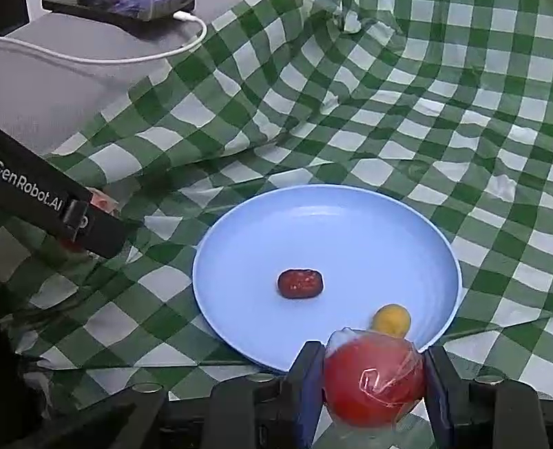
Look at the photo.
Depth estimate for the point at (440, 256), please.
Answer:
39.1 centimeters
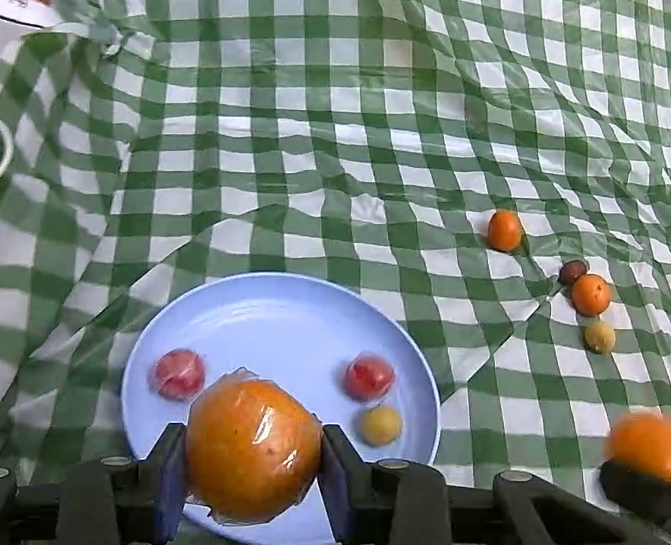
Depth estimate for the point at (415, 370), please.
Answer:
37.8 centimeters
